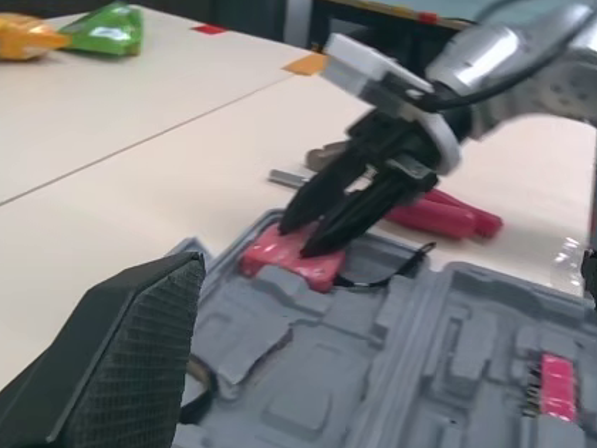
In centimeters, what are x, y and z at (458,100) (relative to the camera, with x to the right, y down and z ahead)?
(9.6, -7.4, 32.9)

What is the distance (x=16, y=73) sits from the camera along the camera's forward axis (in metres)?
0.63

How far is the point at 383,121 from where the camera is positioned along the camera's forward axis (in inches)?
13.89

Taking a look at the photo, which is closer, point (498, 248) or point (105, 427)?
point (105, 427)

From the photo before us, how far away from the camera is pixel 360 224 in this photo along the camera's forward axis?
0.36 m

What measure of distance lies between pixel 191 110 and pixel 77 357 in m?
0.55

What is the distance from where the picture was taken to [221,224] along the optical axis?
0.41 meters

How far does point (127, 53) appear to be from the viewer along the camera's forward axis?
71.7 cm

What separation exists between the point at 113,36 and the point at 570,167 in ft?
1.80

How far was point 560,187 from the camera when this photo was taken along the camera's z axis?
530 millimetres

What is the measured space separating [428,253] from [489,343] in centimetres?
11.1

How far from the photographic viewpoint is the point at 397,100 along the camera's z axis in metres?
0.33

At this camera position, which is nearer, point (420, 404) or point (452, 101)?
point (420, 404)

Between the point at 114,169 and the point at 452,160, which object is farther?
the point at 114,169

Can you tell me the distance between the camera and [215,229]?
404 mm

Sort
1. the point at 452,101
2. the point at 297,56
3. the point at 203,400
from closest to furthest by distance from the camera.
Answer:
1. the point at 203,400
2. the point at 452,101
3. the point at 297,56

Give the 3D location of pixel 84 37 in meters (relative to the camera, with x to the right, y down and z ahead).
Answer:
(-0.253, -0.222, 0.688)

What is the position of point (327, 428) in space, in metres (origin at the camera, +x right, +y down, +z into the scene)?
(0.013, 0.092, 0.253)

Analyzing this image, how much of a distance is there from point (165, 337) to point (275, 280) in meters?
0.25

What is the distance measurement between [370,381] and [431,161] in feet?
0.49

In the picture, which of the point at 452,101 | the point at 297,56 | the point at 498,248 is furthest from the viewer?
the point at 297,56

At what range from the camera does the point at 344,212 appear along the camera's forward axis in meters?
0.36

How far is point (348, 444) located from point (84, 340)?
0.19 meters
